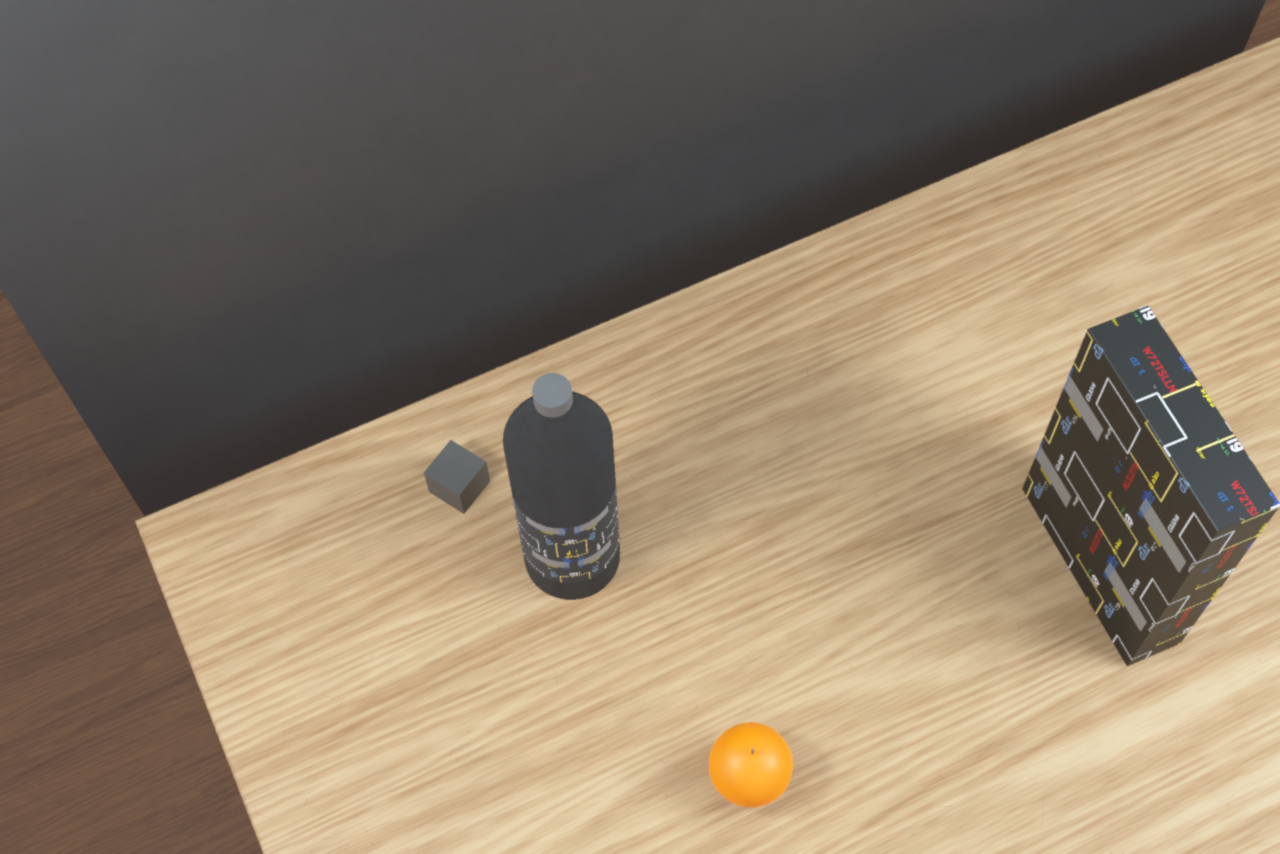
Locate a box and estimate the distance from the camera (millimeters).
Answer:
[1144, 486], 1369 millimeters

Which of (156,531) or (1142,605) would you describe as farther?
(156,531)

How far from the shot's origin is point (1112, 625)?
1532 millimetres

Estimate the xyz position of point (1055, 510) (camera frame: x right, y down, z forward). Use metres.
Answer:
(0.372, 0.075, 1.560)

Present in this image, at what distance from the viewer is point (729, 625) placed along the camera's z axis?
1.559m

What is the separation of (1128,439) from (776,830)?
0.439 m

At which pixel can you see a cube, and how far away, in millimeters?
(457,476), 1587 millimeters

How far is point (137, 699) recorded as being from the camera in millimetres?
2406

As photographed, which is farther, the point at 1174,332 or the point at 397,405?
the point at 397,405

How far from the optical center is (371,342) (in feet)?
5.822

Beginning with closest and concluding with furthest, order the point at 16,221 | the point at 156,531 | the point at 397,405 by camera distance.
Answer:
the point at 16,221 < the point at 156,531 < the point at 397,405

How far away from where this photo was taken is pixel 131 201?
1.438 metres

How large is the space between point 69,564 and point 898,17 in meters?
1.457

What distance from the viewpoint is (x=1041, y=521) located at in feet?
5.252

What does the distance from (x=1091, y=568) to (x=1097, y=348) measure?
255 mm

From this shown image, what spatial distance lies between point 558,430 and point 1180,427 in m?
0.473

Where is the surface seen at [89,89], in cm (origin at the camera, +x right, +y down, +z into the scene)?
(-41.5, -25.5, 131.5)

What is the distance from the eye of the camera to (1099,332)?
1.361m

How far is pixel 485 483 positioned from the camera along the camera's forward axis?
162.2 cm
